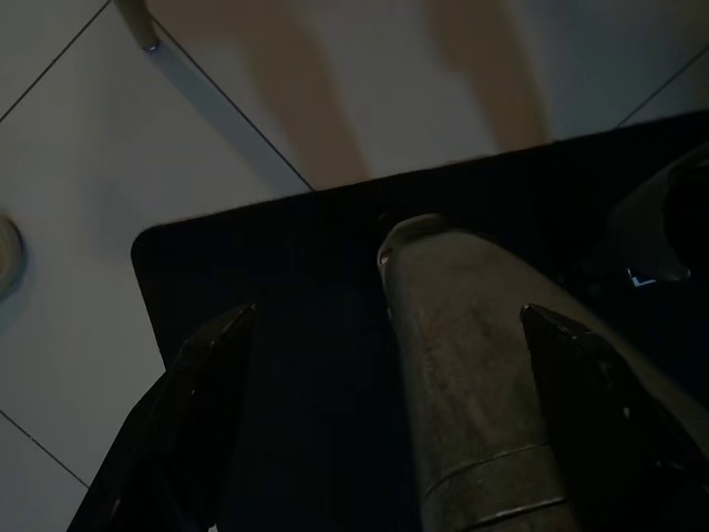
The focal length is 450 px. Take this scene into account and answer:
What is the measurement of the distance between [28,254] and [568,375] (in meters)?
0.66

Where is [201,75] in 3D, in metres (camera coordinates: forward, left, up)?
(0.548, 0.192, 0.236)

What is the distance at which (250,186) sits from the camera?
57.3 cm

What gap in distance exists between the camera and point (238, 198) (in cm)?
57.6

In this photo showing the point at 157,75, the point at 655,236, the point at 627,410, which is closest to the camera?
the point at 627,410

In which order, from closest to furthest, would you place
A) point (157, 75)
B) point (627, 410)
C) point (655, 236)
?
point (627, 410), point (655, 236), point (157, 75)

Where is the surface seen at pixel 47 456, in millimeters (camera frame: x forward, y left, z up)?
(597, 415, -252)

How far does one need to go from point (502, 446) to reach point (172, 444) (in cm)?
7.0

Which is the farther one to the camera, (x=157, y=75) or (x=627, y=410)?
(x=157, y=75)

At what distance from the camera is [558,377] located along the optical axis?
0.09 metres

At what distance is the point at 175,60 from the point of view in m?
0.54

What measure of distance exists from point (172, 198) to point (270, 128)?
6.09 inches

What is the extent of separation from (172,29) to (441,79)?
13.16 inches

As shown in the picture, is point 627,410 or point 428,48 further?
point 428,48

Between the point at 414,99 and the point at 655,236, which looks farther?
the point at 414,99

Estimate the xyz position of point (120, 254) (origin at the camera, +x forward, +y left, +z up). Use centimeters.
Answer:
(57.4, 30.5, 1.7)

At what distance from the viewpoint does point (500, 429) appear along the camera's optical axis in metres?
0.10

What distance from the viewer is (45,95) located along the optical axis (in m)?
0.54

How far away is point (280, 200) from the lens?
1.905 ft

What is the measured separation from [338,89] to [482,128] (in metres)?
0.19

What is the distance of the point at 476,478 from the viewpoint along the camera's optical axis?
0.318ft

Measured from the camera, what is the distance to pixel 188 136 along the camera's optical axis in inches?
21.97

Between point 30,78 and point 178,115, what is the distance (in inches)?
7.07
